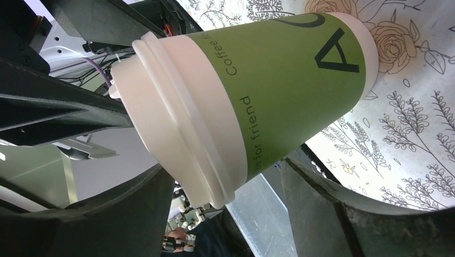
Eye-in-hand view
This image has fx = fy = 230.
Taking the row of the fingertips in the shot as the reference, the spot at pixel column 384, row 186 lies below it.
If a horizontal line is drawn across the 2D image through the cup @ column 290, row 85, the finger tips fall below it.
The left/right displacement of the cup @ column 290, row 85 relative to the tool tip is 0.024 metres right.
